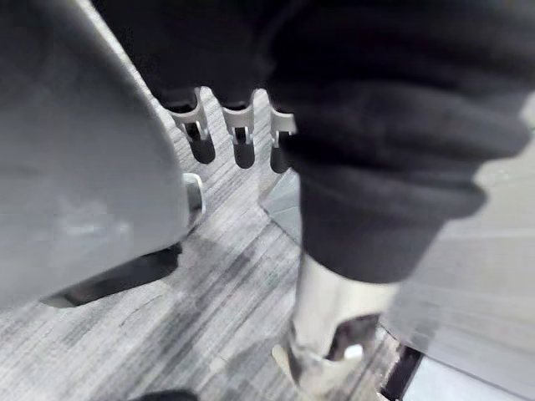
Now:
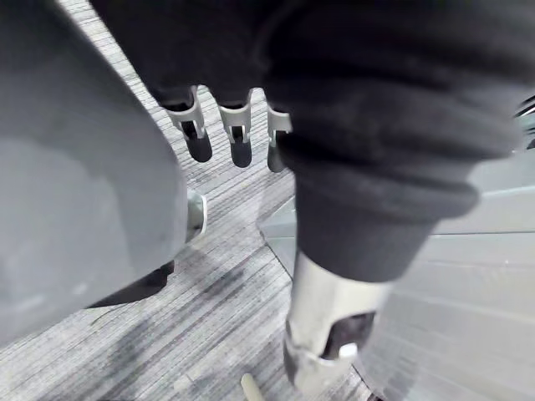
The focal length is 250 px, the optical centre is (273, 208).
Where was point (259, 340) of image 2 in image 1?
[282, 313]
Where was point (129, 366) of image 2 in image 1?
[164, 358]
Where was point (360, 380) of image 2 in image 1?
[386, 333]
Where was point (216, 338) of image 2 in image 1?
[241, 318]
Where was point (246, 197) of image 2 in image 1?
[243, 178]
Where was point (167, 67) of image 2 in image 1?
on the gripper
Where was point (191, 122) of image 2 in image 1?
on the gripper
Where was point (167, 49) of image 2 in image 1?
on the gripper
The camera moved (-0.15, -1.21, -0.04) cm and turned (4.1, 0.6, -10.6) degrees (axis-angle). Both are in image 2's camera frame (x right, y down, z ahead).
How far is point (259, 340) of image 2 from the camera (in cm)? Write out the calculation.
Match in image 1: (282, 313)
Lens distortion: small
Without the rotation = (282, 313) rotated by (-4.1, -0.6, 10.6) degrees = (258, 334)
Shift in y = 334 - 340 = -6 px, too small to triangulate
Estimated depth: about 50.3 cm
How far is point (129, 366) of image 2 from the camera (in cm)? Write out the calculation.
Match in image 1: (164, 358)
Lens distortion: small
Without the rotation = (164, 358) rotated by (-4.1, -0.6, 10.6) degrees = (127, 360)
Shift in y = 360 - 366 = -6 px, too small to triangulate
Estimated depth: about 42.6 cm
